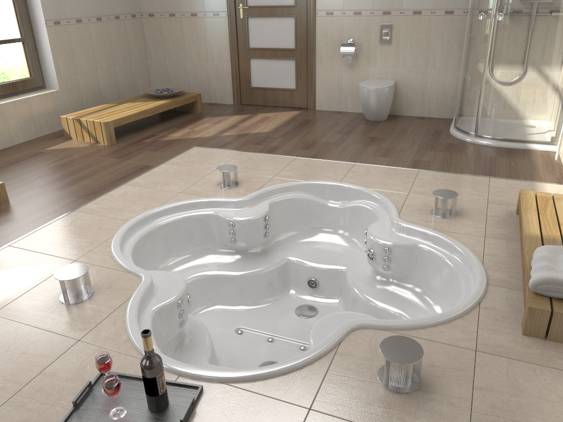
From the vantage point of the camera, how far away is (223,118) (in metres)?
5.40

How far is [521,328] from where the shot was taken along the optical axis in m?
1.99

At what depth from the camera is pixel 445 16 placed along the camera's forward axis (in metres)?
4.76

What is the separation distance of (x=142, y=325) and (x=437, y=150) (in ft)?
9.75

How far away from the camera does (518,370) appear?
177cm

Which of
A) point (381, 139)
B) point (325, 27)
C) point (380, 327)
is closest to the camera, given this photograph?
point (380, 327)

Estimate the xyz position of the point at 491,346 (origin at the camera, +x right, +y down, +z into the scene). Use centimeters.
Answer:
(82, 53, 189)

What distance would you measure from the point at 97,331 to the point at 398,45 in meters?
4.22

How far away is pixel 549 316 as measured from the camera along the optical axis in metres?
1.88

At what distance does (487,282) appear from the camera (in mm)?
2302

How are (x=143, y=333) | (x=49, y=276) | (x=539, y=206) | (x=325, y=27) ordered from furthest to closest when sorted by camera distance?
(x=325, y=27)
(x=539, y=206)
(x=49, y=276)
(x=143, y=333)

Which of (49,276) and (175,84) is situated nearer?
(49,276)

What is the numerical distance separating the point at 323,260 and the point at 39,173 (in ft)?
7.76

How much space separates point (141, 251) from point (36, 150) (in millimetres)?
2188

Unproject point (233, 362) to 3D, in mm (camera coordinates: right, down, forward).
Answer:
(-273, 863, 2768)

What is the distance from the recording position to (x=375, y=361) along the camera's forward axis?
6.03 ft

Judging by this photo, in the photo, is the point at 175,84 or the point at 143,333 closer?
the point at 143,333

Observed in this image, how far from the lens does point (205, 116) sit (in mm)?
5490

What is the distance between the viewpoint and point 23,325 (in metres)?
2.09

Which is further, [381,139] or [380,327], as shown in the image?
[381,139]

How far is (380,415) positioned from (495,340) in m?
0.63

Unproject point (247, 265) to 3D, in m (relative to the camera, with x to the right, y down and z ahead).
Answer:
(-0.23, 0.36, 3.27)

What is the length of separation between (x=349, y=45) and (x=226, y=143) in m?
1.75
